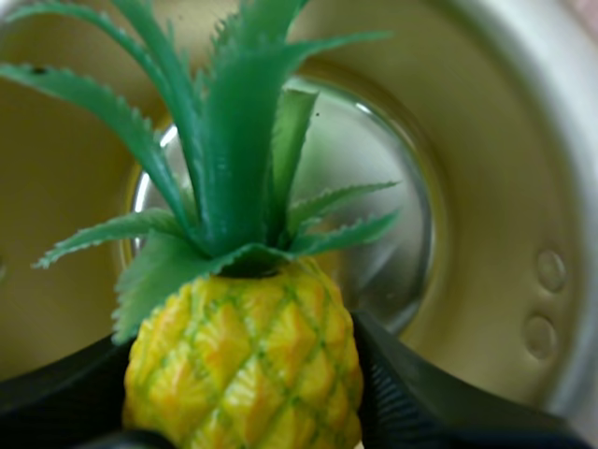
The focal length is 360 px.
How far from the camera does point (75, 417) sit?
0.073 meters

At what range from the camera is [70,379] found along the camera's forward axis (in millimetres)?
72

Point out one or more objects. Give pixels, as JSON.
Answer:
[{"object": "plastic-looking pineapple", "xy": [244, 366]}]

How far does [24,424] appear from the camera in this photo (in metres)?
0.062

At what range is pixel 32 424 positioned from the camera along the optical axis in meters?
0.063

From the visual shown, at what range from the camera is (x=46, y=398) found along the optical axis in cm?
6.5

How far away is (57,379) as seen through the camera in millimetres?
71
